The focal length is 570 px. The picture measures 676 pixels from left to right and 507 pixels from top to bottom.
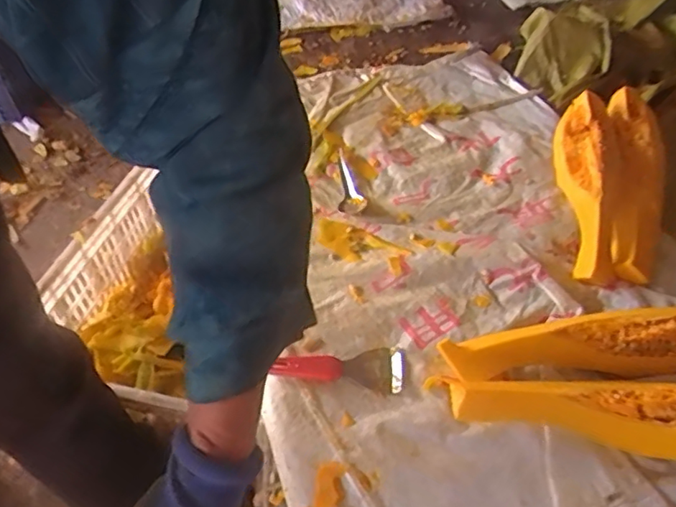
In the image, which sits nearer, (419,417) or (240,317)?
(240,317)

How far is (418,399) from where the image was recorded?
2.025 feet

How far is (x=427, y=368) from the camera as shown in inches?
25.26

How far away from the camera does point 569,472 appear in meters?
0.54

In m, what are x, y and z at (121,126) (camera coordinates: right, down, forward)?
(-0.110, -0.065, 0.296)

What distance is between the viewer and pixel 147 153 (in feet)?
1.05

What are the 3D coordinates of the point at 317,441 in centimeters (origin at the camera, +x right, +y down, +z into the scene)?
(-2.1, 19.5, 59.6)

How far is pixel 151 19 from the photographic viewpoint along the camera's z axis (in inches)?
9.29

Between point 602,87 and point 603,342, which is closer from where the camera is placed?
point 603,342

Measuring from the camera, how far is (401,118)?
101.0 centimetres

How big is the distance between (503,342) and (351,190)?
351 millimetres

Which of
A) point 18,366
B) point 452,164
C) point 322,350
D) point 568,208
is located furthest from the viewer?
point 452,164

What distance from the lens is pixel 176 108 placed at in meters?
0.28

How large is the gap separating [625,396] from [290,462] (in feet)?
1.11

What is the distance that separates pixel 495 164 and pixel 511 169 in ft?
0.09

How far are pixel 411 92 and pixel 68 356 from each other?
73.8 cm

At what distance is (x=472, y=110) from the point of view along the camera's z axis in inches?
39.77

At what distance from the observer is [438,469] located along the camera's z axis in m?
0.57

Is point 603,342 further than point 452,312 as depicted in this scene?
No

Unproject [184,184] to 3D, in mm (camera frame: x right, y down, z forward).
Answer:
(-86, -38, 324)

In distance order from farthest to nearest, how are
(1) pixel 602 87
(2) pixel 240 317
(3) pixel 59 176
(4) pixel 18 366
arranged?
1. (3) pixel 59 176
2. (1) pixel 602 87
3. (4) pixel 18 366
4. (2) pixel 240 317

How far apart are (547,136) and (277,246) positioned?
0.71 meters

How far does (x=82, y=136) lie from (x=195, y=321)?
61.46 inches
